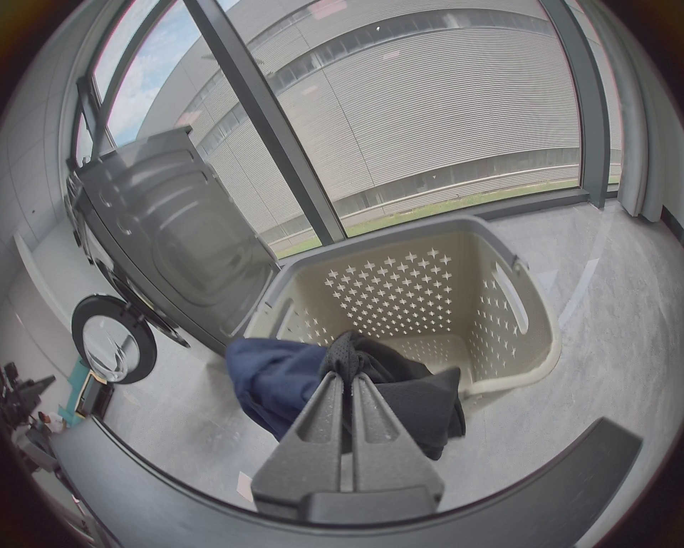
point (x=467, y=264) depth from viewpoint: 11.2in
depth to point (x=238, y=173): 33.3in
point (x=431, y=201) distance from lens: 32.1in
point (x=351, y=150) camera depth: 28.5in
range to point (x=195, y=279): 15.5in
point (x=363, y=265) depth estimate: 14.1in
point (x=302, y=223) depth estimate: 39.8in
